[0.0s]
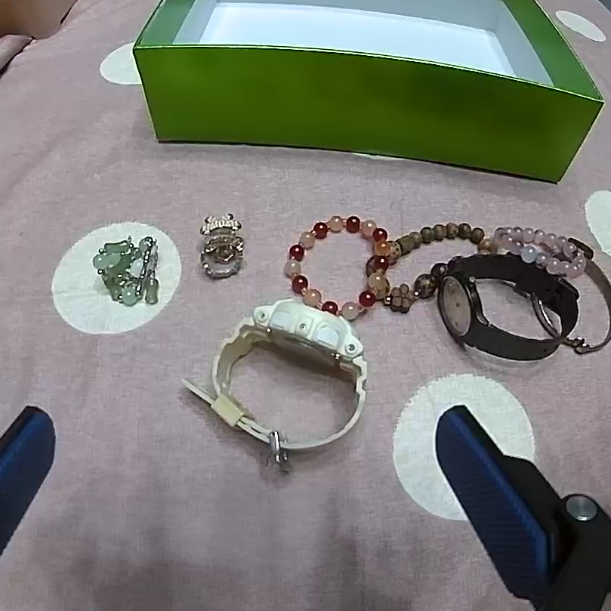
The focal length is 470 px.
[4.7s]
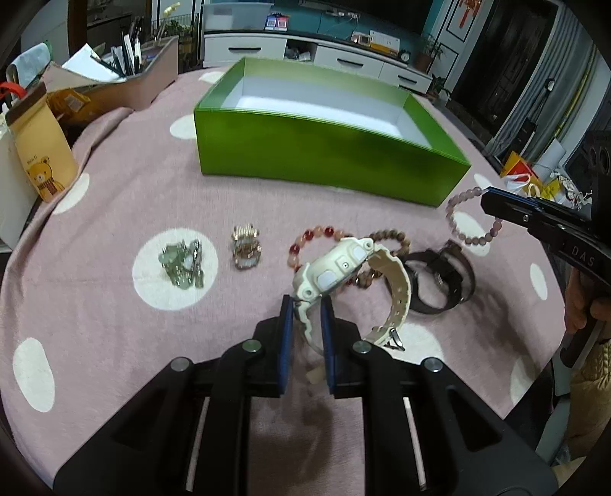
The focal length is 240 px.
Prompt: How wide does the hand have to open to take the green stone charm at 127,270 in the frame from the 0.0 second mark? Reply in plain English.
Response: roughly 30 millimeters

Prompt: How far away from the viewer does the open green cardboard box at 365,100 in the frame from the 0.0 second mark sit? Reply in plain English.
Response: I'd estimate 238 millimeters.

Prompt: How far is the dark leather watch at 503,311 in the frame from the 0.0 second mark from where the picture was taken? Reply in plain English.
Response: Maybe 217 millimeters.

